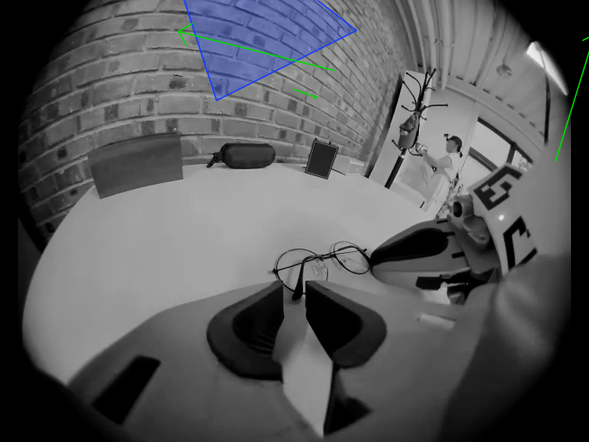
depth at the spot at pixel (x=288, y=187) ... 313 mm
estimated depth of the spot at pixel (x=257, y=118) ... 362 mm
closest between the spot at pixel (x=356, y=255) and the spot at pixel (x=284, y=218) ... the spot at pixel (x=356, y=255)
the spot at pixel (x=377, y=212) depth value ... 332 mm
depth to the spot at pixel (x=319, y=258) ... 160 mm
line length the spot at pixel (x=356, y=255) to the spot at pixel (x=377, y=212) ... 217 mm
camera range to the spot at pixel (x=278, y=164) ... 480 mm
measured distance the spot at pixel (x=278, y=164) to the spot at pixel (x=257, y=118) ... 180 mm
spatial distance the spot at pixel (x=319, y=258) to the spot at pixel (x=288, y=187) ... 203 mm
